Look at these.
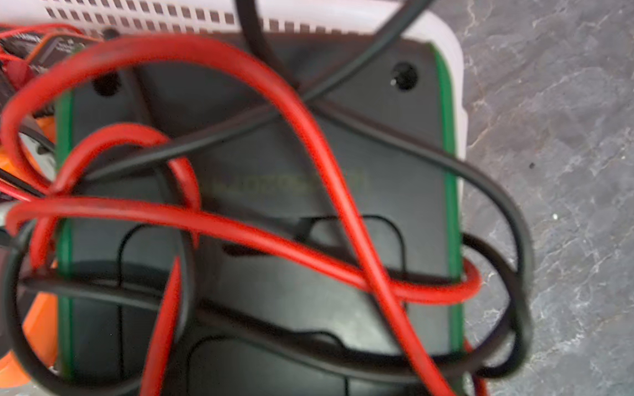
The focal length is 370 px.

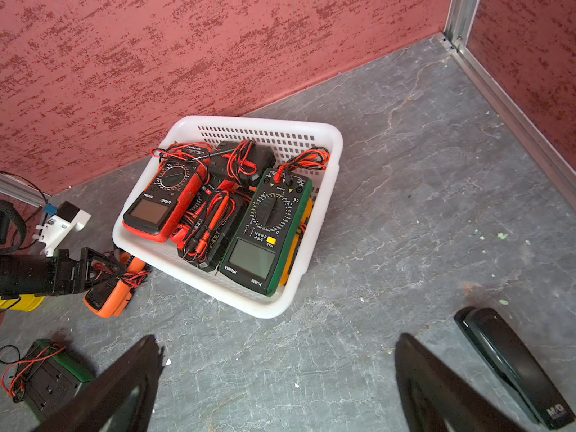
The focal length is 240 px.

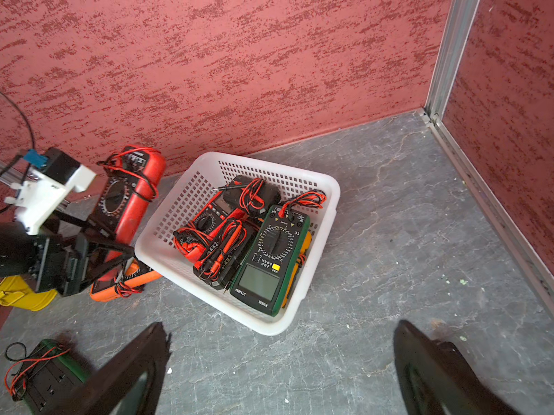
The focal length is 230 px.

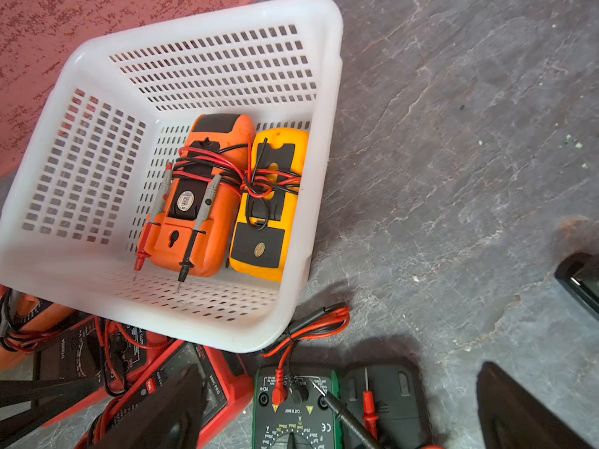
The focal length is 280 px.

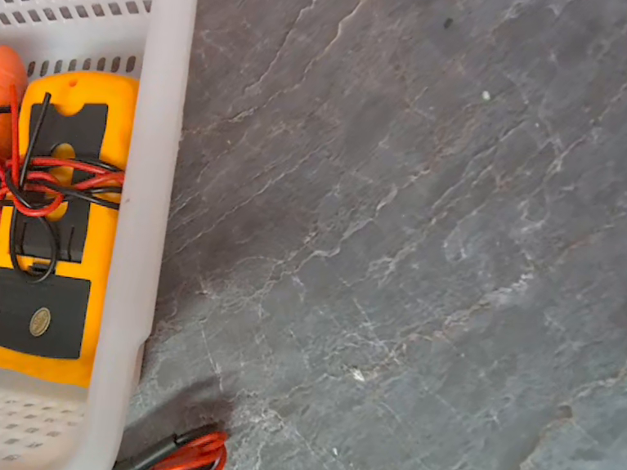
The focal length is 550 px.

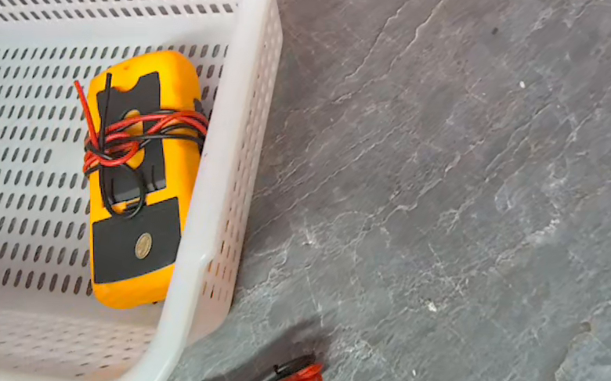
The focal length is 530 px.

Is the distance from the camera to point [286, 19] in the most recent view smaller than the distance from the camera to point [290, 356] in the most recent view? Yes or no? No
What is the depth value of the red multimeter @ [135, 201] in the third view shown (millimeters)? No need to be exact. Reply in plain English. Roughly 330 mm from the viewpoint.
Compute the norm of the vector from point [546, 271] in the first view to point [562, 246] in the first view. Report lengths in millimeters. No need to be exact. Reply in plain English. 23 mm or so.
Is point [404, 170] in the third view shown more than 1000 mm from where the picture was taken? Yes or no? No
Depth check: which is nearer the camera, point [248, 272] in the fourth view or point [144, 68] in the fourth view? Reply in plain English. That would be point [248, 272] in the fourth view.
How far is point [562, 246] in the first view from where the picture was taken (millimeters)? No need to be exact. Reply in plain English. It's 307 mm away.
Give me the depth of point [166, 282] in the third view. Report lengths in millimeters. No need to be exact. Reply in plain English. 522 mm.
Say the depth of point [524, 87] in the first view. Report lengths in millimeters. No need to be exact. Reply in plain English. Estimated at 345 mm.
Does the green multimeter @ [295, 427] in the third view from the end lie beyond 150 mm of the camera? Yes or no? Yes
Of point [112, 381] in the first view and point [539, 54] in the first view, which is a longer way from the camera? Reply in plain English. I think point [539, 54] in the first view.
